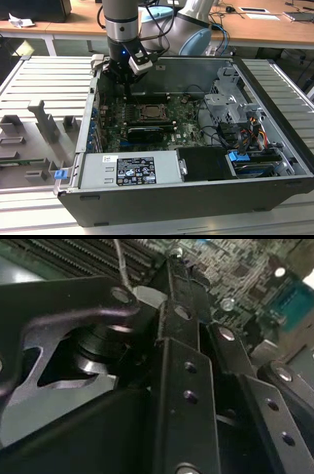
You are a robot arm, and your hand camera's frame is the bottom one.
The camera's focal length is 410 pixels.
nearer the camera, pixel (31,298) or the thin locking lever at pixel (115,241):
Pixel (31,298)
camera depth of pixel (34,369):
9.3 centimetres
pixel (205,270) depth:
21.5 centimetres
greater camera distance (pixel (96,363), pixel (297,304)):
Pixel (297,304)
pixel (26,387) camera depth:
9.3 centimetres
